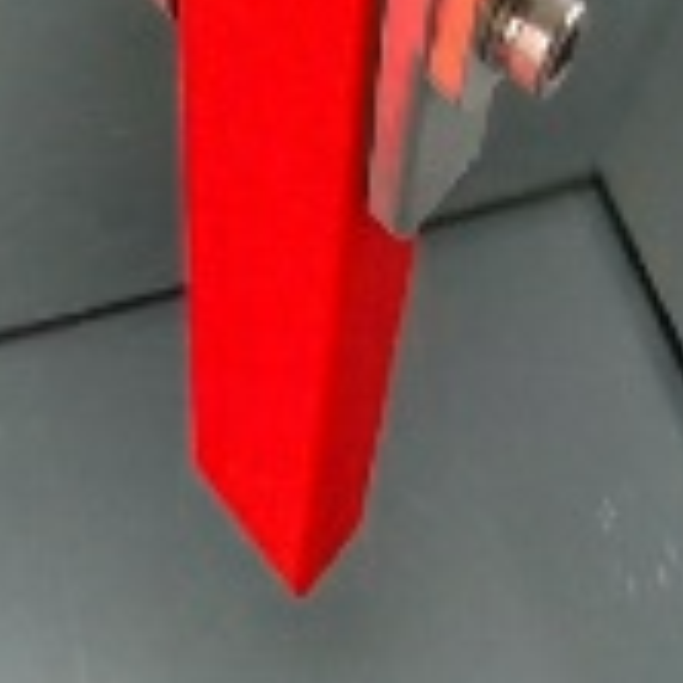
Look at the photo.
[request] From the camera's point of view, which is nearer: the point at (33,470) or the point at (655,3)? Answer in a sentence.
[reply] The nearer one is the point at (33,470).
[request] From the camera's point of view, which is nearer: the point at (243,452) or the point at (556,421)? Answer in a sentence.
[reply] The nearer one is the point at (243,452).
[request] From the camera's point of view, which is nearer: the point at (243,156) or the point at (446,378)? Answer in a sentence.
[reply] The nearer one is the point at (243,156).
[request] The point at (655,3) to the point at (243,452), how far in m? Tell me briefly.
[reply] About 0.287 meters, straight-line.
